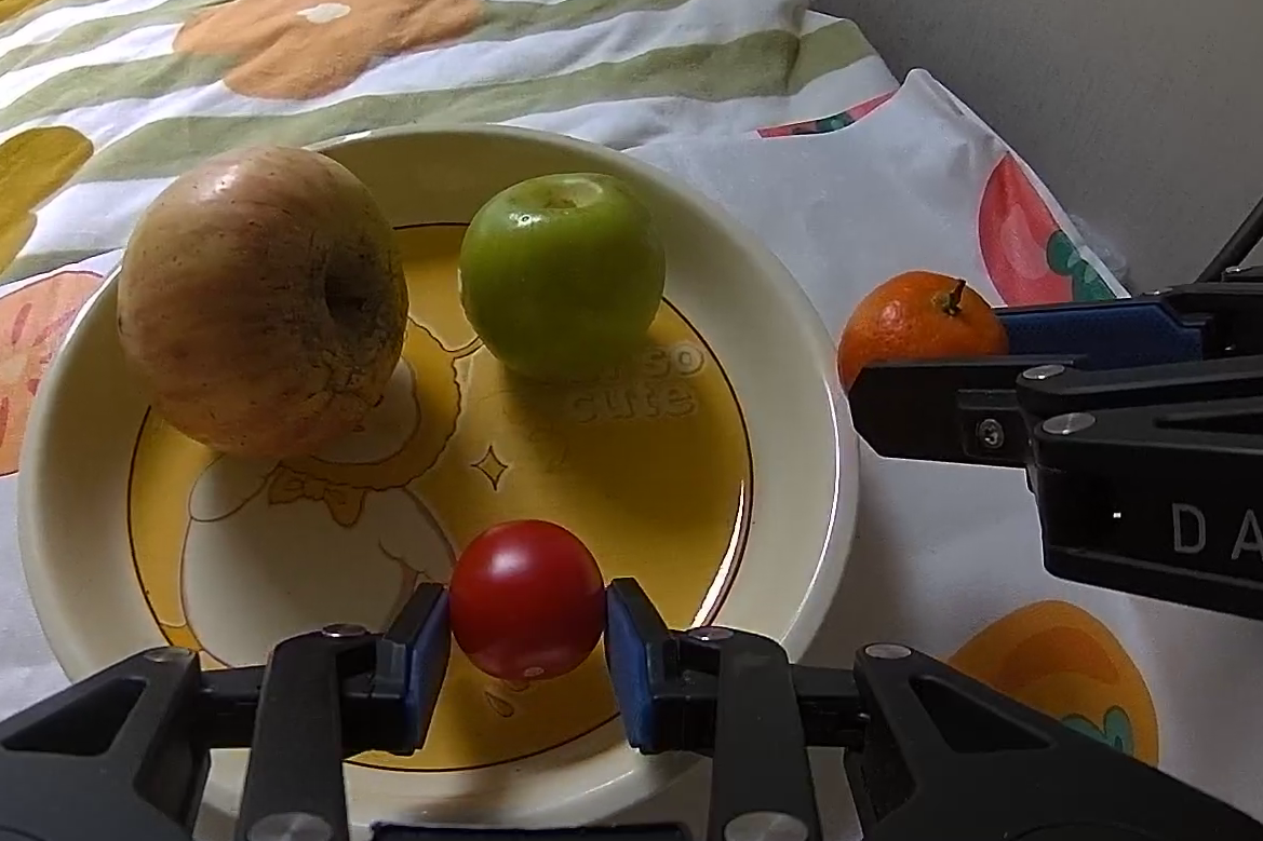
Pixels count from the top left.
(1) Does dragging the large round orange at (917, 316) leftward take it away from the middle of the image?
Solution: no
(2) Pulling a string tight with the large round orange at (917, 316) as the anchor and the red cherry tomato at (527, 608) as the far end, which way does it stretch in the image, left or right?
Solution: left
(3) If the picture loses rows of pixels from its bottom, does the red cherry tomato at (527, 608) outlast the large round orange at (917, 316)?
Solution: no
